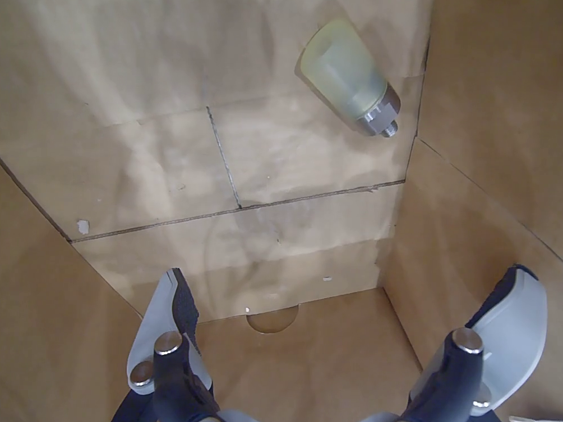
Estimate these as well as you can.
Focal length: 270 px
estimated width of the metal threaded fitting located at (343, 85): 2.9 cm
depth at the metal threaded fitting located at (343, 85): 12.8 cm
